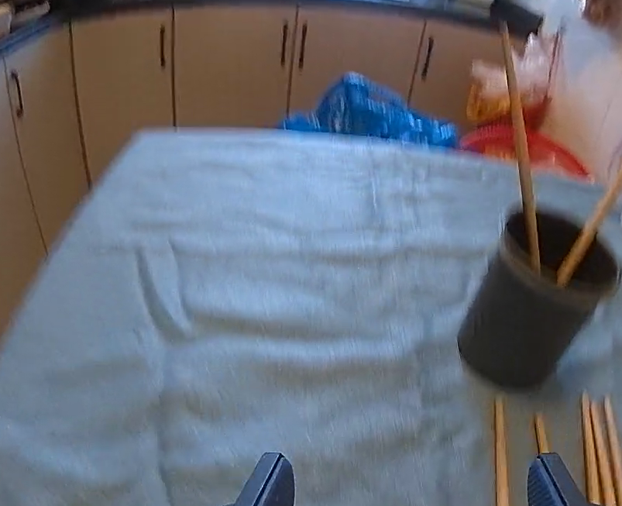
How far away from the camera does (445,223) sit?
0.440 metres

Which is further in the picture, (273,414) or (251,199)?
(251,199)

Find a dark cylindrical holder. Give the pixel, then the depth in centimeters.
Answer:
(537, 319), 24.9 centimeters

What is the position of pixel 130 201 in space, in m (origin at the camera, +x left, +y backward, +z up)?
(0.176, -0.440, 0.054)

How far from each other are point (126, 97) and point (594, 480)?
1.555m

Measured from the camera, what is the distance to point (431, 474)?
9.41 inches

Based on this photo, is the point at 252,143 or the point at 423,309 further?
the point at 252,143

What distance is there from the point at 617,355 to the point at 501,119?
982 mm

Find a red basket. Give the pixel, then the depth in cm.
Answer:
(553, 155), 89.7 cm

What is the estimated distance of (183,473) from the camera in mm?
234

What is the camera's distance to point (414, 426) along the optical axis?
264mm

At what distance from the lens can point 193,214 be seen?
42.6 centimetres

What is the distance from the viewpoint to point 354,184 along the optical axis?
1.584ft

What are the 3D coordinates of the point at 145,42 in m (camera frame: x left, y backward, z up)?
(0.527, -1.300, 0.651)

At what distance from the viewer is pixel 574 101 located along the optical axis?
1.013 m

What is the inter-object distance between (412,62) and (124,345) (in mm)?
1273

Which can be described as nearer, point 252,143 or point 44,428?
point 44,428

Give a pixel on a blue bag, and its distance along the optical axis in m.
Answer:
(374, 114), 0.863 m

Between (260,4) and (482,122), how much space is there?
2.339 feet

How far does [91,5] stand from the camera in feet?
4.082
